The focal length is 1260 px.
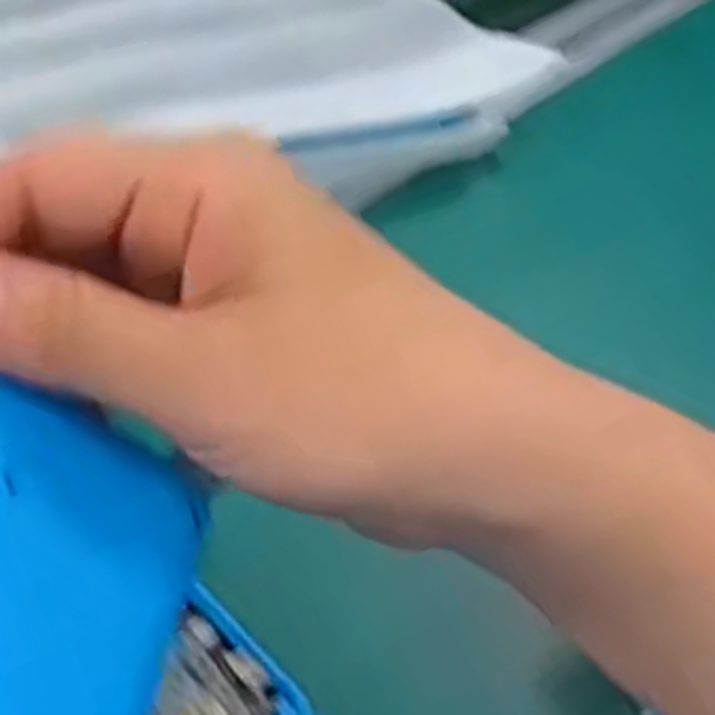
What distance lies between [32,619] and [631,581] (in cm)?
10.9

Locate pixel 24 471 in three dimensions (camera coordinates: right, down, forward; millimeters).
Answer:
(-59, 20, 225)

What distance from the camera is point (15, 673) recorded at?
0.725ft

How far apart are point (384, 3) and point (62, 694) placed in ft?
1.438

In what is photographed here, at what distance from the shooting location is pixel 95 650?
23.2 centimetres

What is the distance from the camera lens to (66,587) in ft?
0.753

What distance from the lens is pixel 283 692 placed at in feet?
1.118

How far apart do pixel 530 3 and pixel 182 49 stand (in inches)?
8.50

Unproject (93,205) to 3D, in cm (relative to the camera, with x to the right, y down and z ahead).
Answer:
(-4.7, -2.7, 22.0)

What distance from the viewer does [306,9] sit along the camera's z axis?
0.594 meters

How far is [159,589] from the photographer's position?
24.1cm

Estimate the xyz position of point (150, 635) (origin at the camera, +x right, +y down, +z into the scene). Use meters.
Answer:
(-0.038, 0.051, 0.240)

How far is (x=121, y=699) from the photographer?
234 millimetres

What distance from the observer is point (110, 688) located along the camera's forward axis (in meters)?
0.233

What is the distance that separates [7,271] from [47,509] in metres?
0.044

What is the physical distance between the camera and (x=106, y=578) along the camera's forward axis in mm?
235

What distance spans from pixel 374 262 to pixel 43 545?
77 mm

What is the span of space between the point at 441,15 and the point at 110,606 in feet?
1.361
